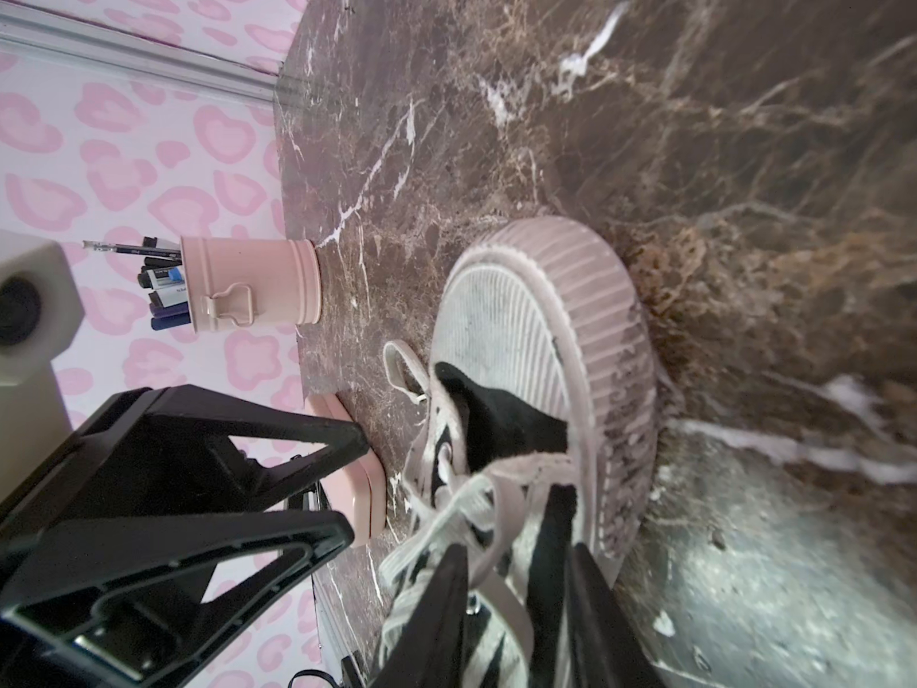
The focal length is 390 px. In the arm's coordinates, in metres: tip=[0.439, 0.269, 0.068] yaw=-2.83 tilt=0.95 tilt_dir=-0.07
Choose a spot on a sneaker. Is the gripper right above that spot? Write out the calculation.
Sneaker: pixel (526, 474)
Where the gripper would land: (552, 542)
Error right in the picture ~ -0.008 m
Error up in the picture ~ 0.016 m
Picture right, in the arm's axes = (cos(yaw), sin(yaw)) = (cos(-2.83), sin(-2.83)) = (-0.952, -0.307)
Picture up, in the arm's axes = (-sin(yaw), cos(yaw)) = (0.307, -0.952)
Move = error right * picture right + error up * picture up = -0.008 * (-0.952, -0.307) + 0.016 * (0.307, -0.952) = (0.013, -0.013) m
Target = tip + move = (0.439, 0.269) + (0.013, -0.013) = (0.452, 0.256) m
Distance to move = sqrt(0.013**2 + (-0.013)**2) = 0.018 m
Lined up (within 0.02 m)? 0.018 < 0.02, so yes
